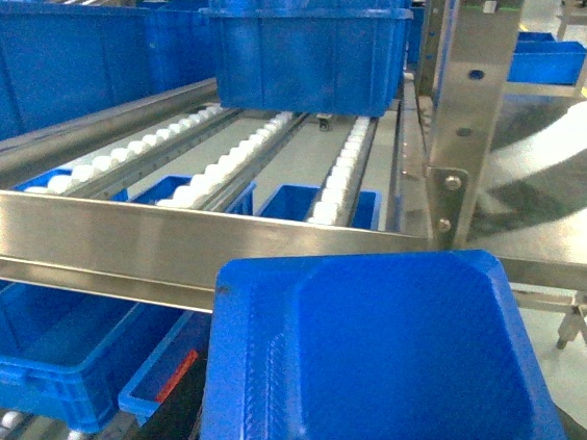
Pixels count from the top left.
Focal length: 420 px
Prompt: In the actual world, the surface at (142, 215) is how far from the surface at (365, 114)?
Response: 19.5in

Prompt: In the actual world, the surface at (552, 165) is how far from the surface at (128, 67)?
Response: 29.3in

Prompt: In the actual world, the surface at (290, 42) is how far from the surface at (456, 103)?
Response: 17.1in

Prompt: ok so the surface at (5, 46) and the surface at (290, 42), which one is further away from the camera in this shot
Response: the surface at (290, 42)

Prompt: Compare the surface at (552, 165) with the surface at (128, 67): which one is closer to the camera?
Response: the surface at (552, 165)

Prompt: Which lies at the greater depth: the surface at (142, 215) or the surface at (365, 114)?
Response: the surface at (365, 114)

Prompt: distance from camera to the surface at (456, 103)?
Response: 13.9in

